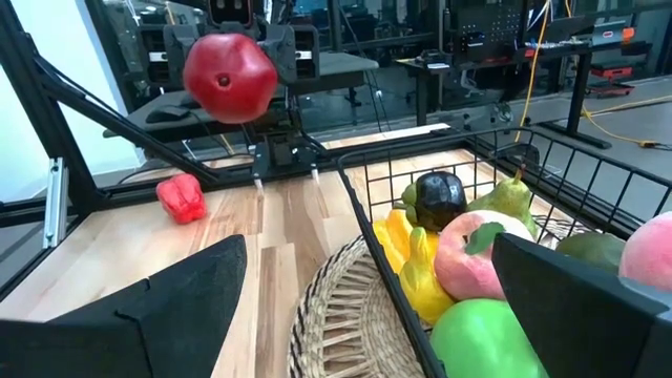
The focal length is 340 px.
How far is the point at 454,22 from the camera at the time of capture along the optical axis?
2028mm

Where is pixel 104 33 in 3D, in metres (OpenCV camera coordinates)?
(-2.187, -1.425, 3.083)

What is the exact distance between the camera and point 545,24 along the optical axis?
2.20 m

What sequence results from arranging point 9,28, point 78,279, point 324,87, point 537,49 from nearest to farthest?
point 78,279, point 9,28, point 324,87, point 537,49

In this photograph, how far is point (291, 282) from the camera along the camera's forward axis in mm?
382

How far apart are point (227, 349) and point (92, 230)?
38.3 centimetres

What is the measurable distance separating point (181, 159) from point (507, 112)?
317.7 centimetres

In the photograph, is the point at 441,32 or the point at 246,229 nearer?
the point at 246,229

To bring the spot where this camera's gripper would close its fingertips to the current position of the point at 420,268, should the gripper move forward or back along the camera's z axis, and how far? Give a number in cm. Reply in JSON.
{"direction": "forward", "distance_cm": 14.3}

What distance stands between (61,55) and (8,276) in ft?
10.26

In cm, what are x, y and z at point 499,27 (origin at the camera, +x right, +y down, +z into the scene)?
(95.0, -97.6, 205.0)

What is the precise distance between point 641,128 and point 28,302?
3699 mm

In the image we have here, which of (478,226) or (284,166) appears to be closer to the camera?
(478,226)

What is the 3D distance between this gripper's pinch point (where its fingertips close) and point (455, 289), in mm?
155

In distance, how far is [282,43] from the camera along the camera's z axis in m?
0.37

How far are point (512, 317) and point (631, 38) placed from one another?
3.01 m

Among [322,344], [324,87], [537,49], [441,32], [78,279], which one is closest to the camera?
[322,344]

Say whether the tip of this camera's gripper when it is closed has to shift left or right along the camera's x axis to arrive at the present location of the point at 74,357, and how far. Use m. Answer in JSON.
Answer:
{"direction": "left", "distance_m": 0.047}

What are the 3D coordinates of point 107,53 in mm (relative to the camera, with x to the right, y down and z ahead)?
(-2179, -1255, 3115)

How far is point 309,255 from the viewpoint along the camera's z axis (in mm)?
424

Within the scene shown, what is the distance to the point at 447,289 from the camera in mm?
244

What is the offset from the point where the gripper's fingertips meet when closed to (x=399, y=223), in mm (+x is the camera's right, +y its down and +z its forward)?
(46, 16, 229)

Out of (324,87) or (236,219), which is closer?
(236,219)

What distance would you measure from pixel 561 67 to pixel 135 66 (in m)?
4.28

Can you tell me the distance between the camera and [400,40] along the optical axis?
3.38 m

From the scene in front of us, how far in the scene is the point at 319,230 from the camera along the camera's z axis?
0.47 meters

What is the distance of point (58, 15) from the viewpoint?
2.69m
